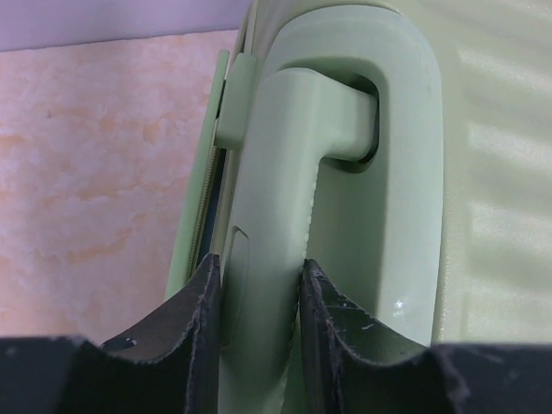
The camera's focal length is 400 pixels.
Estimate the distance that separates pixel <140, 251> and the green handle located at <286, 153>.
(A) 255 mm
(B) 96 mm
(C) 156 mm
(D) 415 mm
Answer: A
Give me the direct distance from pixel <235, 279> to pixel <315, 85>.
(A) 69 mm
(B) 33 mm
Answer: A
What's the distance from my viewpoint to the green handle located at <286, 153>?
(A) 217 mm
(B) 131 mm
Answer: B
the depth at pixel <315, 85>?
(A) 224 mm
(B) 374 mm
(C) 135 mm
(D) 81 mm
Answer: C
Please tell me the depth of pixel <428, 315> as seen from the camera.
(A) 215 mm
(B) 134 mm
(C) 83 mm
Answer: B
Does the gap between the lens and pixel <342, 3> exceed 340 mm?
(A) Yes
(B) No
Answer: B
